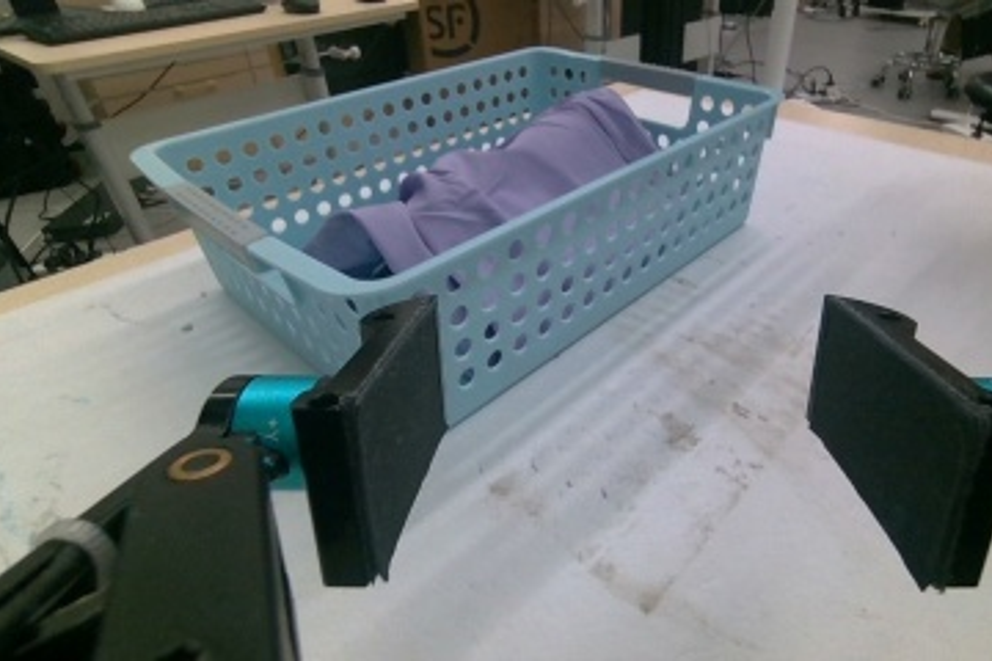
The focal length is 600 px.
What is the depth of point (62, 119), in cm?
213.1
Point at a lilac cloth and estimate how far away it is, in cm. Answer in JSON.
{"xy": [585, 139], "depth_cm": 35.7}
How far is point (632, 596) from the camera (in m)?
0.19
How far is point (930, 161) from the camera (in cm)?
48.7
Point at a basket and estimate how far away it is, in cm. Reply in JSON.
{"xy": [530, 285], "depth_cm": 24.7}
